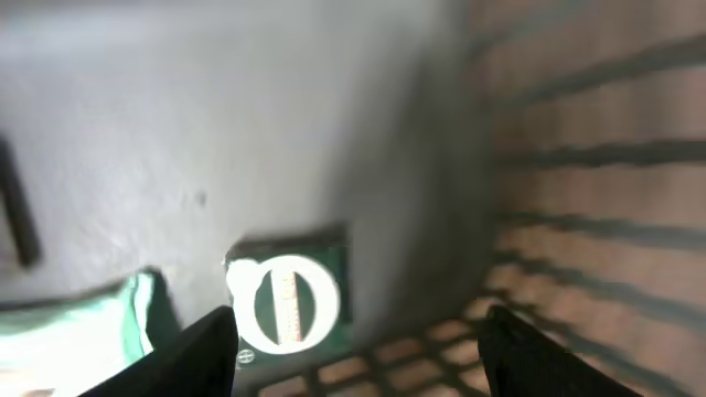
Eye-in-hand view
white round label (x, y):
column 289, row 303
the surface at column 384, row 344 distance to camera:
0.23 meters
the pale green packet distance from lens:
0.18 meters
